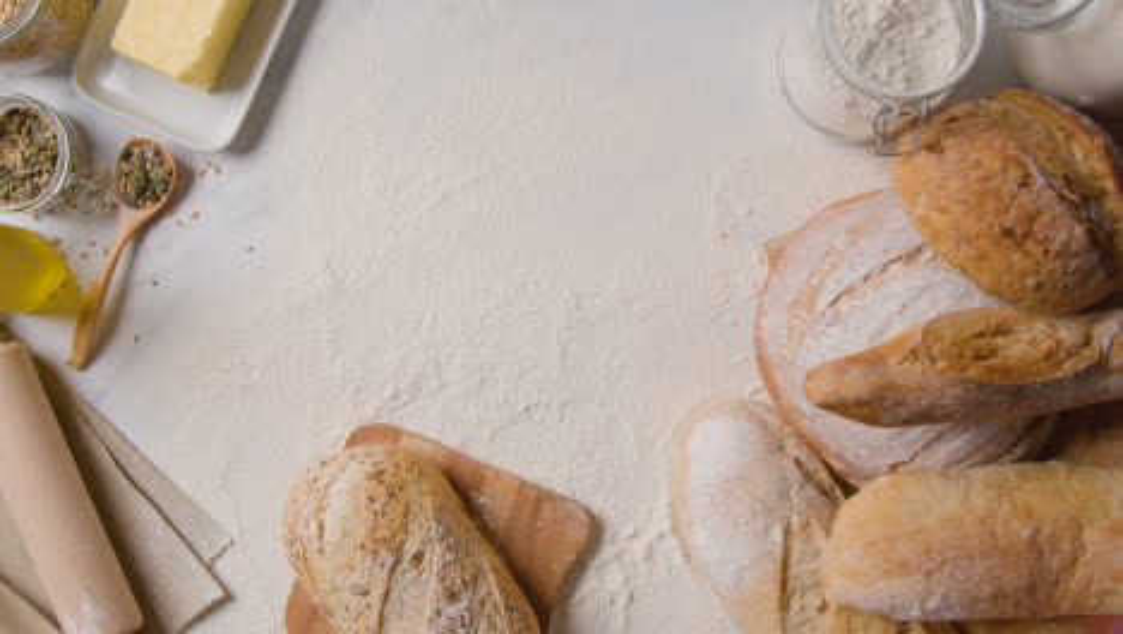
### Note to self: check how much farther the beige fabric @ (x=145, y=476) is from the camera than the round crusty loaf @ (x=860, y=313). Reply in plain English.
My estimate is 14.3 cm.

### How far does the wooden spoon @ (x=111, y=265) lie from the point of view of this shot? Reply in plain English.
Maybe 95.1 cm.

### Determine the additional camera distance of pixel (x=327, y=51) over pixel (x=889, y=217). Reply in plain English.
The gap is 12.9 cm.

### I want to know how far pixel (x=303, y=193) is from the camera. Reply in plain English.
Estimated at 96.1 cm.

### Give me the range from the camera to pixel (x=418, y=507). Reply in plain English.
Roughly 86.1 cm.

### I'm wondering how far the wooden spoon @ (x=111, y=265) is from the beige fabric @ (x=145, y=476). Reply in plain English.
Somewhere around 16.2 cm.

